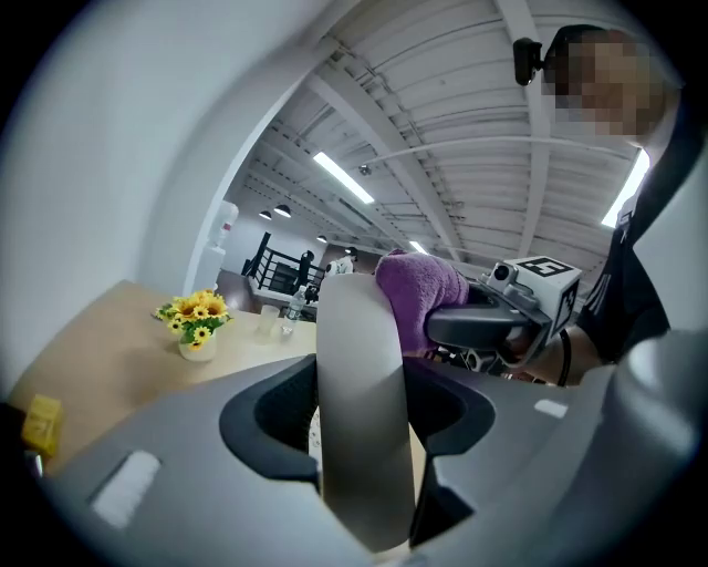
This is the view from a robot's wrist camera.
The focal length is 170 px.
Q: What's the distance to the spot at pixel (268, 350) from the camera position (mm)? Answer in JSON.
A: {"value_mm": 548}
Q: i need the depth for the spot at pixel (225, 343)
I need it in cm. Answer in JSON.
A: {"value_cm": 45.3}
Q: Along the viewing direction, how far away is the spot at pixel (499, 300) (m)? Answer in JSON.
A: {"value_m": 0.132}
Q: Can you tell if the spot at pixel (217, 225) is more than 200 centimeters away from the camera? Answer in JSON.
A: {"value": false}
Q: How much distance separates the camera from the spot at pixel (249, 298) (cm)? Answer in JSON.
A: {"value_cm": 288.8}
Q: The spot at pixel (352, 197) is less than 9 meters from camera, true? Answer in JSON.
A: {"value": true}
